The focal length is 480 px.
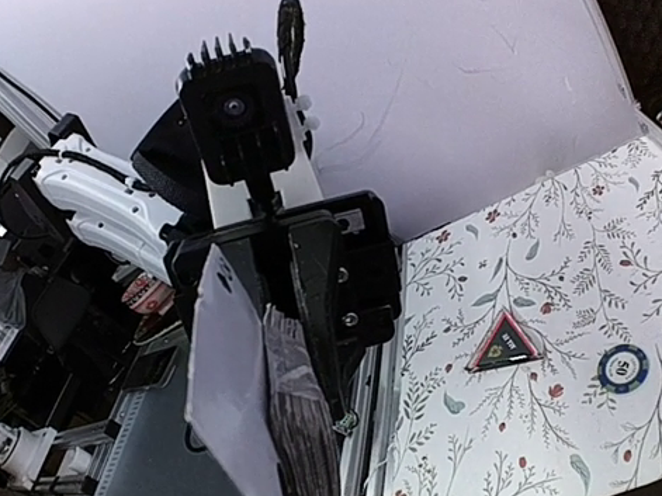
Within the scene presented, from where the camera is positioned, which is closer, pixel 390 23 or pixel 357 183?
pixel 390 23

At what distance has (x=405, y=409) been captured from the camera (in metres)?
0.408

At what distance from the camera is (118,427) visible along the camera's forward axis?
732 millimetres

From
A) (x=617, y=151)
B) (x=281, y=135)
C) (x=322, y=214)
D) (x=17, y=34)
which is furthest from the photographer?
(x=17, y=34)

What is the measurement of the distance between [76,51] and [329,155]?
0.361 metres

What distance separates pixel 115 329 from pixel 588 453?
2805mm

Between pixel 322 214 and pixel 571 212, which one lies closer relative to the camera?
pixel 322 214

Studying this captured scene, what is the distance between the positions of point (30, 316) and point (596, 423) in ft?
8.807

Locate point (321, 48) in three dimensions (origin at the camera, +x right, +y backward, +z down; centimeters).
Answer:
(-0.9, -50.1, -22.1)

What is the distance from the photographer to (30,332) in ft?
7.389

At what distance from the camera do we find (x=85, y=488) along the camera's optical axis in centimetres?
63.5

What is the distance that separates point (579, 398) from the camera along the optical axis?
0.307 metres

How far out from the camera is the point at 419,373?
427 mm

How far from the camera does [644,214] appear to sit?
1.217ft

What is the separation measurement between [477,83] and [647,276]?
279 mm

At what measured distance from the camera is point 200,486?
0.498 meters

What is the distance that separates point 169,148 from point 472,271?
0.328 metres

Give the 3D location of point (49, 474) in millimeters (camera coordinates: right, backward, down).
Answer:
(-572, -783, 458)

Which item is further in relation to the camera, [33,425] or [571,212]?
[33,425]

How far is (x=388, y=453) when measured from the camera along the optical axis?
0.385 metres

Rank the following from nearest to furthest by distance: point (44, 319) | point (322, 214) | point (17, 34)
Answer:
point (322, 214) → point (17, 34) → point (44, 319)

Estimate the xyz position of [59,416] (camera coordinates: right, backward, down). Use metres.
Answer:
(-1.773, -2.650, 1.092)

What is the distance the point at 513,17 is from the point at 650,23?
0.473 ft
